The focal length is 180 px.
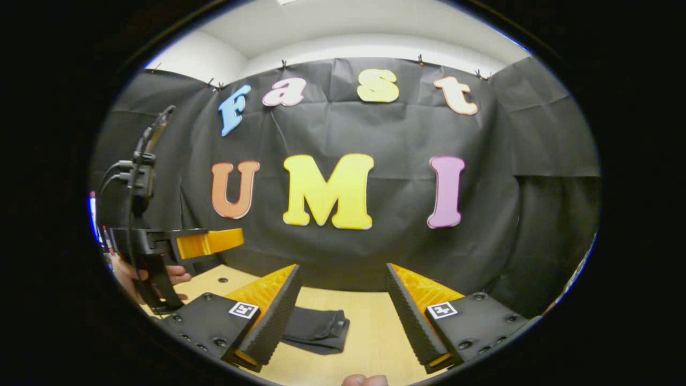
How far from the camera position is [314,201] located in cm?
65.4

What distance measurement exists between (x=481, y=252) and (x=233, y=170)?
4.077 ft

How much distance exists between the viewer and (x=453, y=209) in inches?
21.50

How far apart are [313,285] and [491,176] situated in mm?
943

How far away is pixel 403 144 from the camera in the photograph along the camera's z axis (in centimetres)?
60.1

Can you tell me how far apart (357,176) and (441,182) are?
316 millimetres

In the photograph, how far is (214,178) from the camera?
0.757 meters

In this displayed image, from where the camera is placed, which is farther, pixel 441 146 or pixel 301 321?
pixel 441 146

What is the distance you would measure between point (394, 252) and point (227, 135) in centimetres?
108.9

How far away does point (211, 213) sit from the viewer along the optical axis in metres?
0.763

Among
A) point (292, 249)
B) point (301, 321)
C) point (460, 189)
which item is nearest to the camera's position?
point (301, 321)

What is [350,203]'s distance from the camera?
24.81 inches

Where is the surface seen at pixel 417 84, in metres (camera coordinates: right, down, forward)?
(0.359, -0.623, 0.608)

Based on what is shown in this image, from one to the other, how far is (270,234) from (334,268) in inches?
12.47

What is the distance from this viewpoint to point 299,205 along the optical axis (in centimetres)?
66.5

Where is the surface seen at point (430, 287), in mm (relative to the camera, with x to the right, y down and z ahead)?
(60, 71, 93)

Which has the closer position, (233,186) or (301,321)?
(301,321)

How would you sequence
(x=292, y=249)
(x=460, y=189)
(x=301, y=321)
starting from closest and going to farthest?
(x=301, y=321)
(x=460, y=189)
(x=292, y=249)

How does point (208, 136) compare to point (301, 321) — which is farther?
point (208, 136)

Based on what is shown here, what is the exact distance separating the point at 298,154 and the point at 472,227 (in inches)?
31.32

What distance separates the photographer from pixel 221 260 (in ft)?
2.534

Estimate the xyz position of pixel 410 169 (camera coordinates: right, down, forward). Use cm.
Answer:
(24.2, -11.4, 58.8)

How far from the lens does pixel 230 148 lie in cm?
75.2
